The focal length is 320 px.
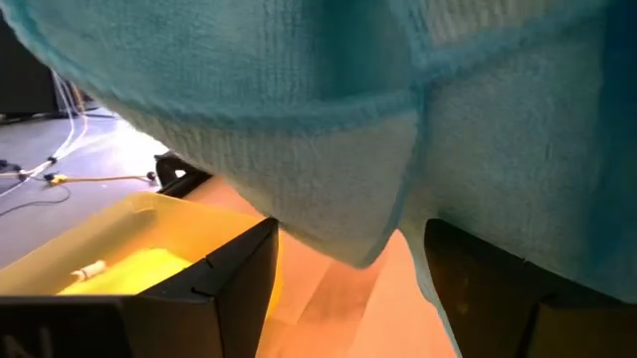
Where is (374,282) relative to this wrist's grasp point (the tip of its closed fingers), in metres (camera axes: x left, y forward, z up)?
(-0.037, 0.176, -0.071)

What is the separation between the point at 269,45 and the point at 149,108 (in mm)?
30

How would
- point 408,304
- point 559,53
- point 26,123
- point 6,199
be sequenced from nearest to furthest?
point 559,53 < point 408,304 < point 6,199 < point 26,123

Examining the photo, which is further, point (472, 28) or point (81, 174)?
point (81, 174)

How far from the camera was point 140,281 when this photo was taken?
0.242 metres

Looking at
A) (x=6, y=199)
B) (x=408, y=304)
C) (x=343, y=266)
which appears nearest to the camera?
(x=408, y=304)

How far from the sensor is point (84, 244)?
30.8cm

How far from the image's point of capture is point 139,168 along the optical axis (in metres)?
2.585

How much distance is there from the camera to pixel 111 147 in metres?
3.052

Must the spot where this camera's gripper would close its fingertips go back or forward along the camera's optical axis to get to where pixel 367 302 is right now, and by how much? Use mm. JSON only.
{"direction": "forward", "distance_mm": 159}

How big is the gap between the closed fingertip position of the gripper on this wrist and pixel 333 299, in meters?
0.183

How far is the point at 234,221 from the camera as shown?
0.293 metres

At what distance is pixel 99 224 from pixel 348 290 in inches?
10.15

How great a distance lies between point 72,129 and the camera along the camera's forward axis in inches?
134.90

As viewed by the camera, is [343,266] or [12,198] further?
[12,198]

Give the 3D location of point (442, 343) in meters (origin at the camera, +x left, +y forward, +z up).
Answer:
(-0.088, 0.232, -0.117)

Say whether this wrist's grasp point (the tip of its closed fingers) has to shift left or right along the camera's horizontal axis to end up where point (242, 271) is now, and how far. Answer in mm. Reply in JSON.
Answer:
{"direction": "left", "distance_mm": 28}

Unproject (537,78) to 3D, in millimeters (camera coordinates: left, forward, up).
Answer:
(-46, 68, 22)

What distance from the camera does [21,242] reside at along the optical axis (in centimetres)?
185.3

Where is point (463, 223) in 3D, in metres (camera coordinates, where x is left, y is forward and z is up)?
(-0.041, 0.094, -0.012)

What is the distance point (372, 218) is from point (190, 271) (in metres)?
0.053

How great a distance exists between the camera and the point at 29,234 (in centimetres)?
191.7

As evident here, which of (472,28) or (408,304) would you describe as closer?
(472,28)

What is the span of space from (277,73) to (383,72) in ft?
0.078

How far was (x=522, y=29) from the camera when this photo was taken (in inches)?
2.50

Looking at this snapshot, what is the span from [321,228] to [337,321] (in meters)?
0.184

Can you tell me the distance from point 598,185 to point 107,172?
121.29 inches
